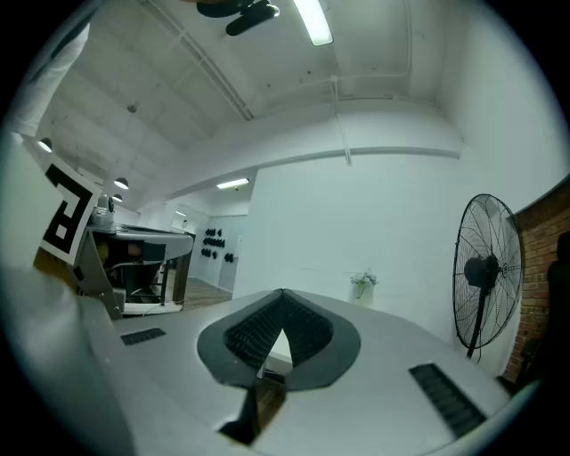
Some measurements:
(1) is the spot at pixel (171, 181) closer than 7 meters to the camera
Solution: Yes.
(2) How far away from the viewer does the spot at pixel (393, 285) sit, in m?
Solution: 0.716 meters.
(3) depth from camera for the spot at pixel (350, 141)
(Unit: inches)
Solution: 43.2 inches.
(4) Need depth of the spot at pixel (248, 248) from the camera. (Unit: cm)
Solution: 125.0 centimeters.
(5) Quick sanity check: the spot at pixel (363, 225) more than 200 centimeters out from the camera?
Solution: No.
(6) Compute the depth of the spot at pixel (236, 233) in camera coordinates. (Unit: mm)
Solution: 3784 millimeters.
